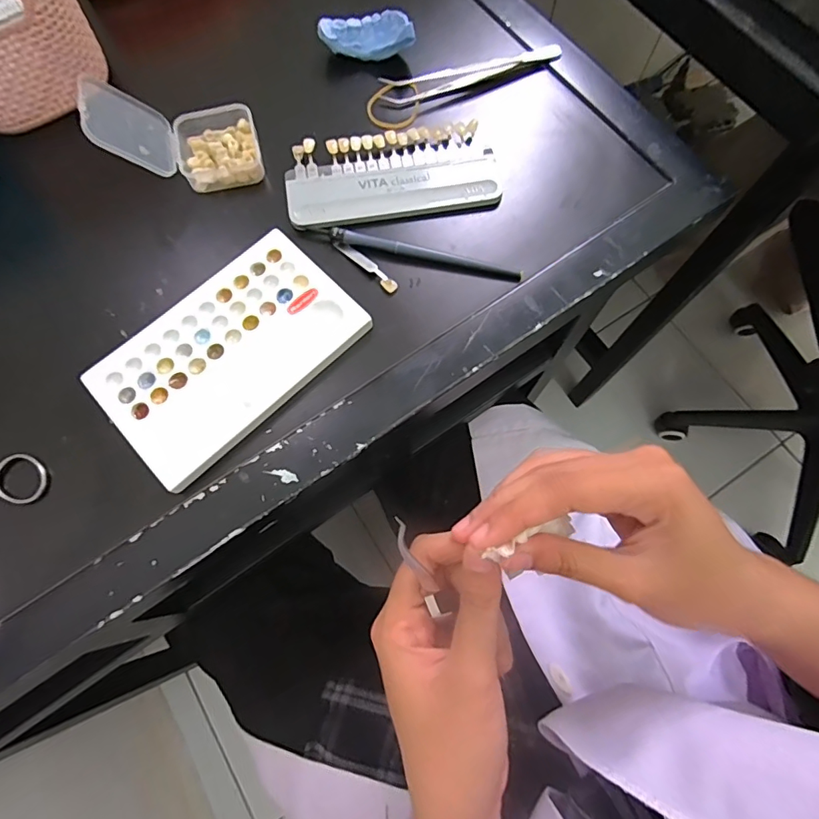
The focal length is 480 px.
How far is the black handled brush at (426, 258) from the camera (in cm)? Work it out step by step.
Edge pixels: (313, 230), (522, 279)
True size parallel to the image plane: about 14.3 cm
Size in pixels = sqrt((522 - 313)^2 + (279 - 230)^2) = 215 px
Distance = focal length * true size / size in pixels = 480 * 14.3 / 215 = 31.9 cm
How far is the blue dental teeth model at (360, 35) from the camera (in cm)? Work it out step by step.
Edge pixels: (319, 39), (414, 28)
True size parallel to the image plane: about 7.2 cm
Size in pixels = sqrt((414 - 319)^2 + (39 - 28)^2) = 96 px
Distance = focal length * true size / size in pixels = 480 * 7.2 / 96 = 36.0 cm
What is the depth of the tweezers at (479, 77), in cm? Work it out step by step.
Edge pixels: (391, 89), (561, 56)
True size parallel to the image plane: about 13.3 cm
Size in pixels = sqrt((561 - 391)^2 + (89 - 56)^2) = 173 px
Distance = focal length * true size / size in pixels = 480 * 13.3 / 173 = 36.9 cm
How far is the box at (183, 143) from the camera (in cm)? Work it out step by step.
Edge pixels: (80, 124), (261, 155)
True size parallel to the image plane: about 12.2 cm
Size in pixels = sqrt((261 - 80)^2 + (155 - 124)^2) = 184 px
Distance = focal length * true size / size in pixels = 480 * 12.2 / 184 = 31.8 cm
